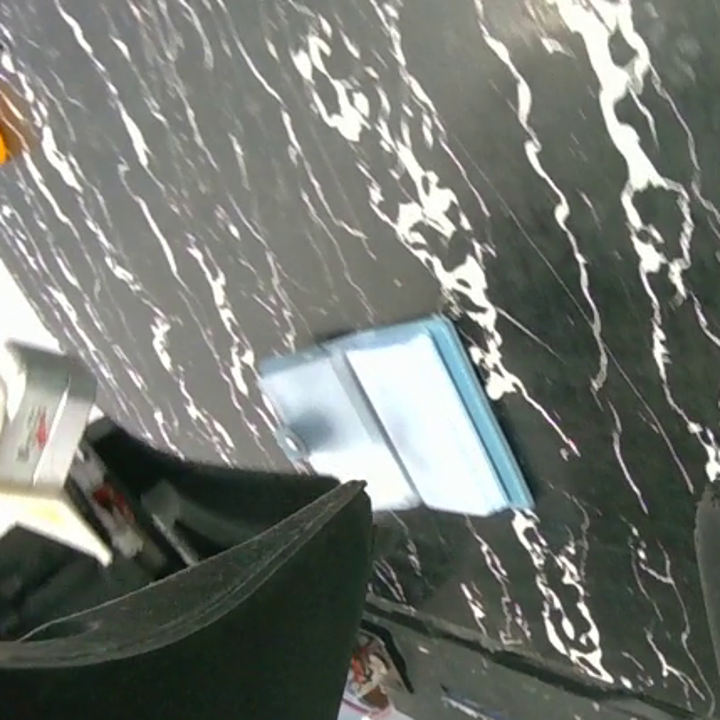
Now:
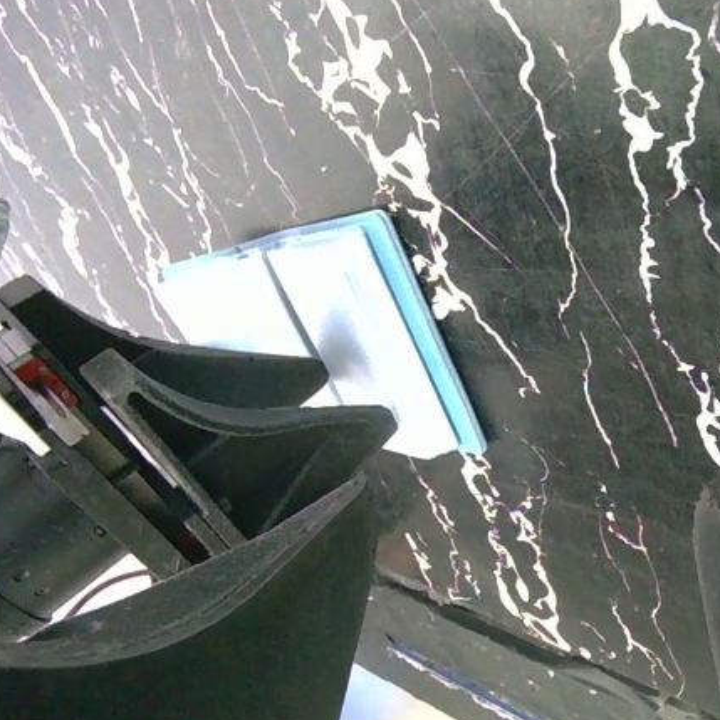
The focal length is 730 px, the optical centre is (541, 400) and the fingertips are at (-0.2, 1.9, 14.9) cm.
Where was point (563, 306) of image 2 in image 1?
[596, 384]
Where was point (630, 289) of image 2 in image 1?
[648, 370]
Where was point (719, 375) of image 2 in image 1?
out of view
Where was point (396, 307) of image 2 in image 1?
[456, 391]
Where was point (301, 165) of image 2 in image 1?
[379, 281]
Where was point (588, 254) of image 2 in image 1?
[613, 344]
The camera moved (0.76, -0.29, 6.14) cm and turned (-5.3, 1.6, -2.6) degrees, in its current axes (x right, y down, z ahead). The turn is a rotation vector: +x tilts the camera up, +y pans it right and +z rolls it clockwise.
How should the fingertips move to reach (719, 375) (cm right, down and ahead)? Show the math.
Match in image 1: out of view, so can't triangulate
Depth: about 20.9 cm
Right of the camera = (x - centre x) * depth / focal length = (719 - 541) * 20.9 / 730 = 5.1 cm
Down from the camera = (y - centre y) * depth / focal length = (375 - 400) * 20.9 / 730 = -0.7 cm
Offset = (right, down, depth) - fingertips = (5.1, -0.7, 20.9) - (-0.2, 1.9, 14.9) = (5.3, -2.6, 6.0) cm
Between the fingers? no
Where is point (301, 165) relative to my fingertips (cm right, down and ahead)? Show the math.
Match in image 1: (379, 281)
Lens distortion: small
Without the rotation = (379, 281) rotated by (5.3, -1.6, 2.6) degrees = (361, 201)
Disparity in x = 361 - 301 = 60 px
Pixels from centre = 361 - 541 = -180 px
Depth = (focal length * move right - pixels from centre * move ahead) / disparity = (730 * 0.76 - (-180) * 6.14) / 60 = (554.8 - (-1105.2)) / 60 = 1660 / 60 = 27.7 cm
Right of the camera = (x - centre x) * depth / focal length = (301 - 541) * 27.7 / 730 = -9.1 cm
Down from the camera = (y - centre y) * depth / focal length = (165 - 400) * 27.7 / 730 = -8.9 cm
Offset = (right, down, depth) - fingertips = (-9.1, -8.9, 27.7) - (-0.2, 1.9, 14.9) = (-8.9, -10.8, 12.8) cm
Between the fingers? no
